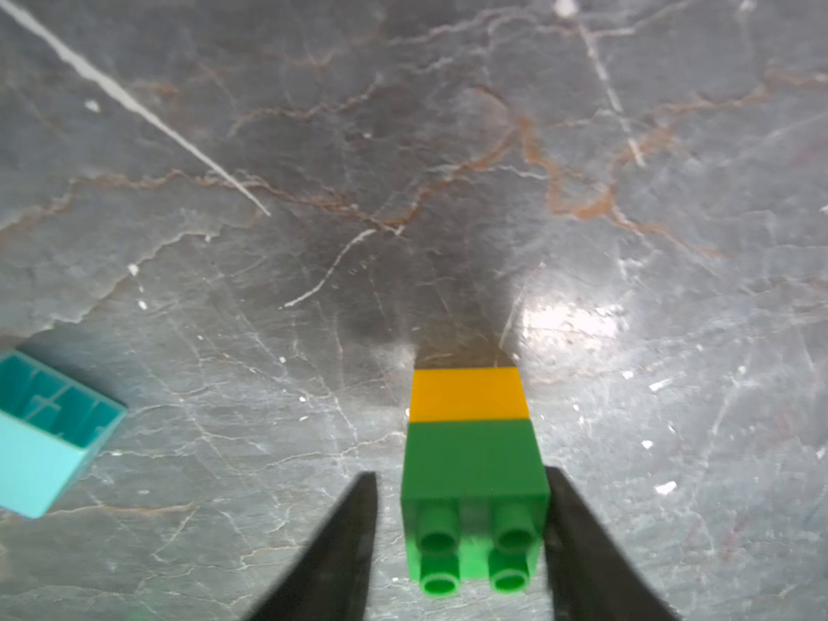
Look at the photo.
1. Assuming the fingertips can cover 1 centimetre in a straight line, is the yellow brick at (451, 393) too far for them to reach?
yep
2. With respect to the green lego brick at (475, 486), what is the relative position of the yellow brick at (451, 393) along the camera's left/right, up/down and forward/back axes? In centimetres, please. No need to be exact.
left: 1 centimetre, up: 1 centimetre and forward: 2 centimetres
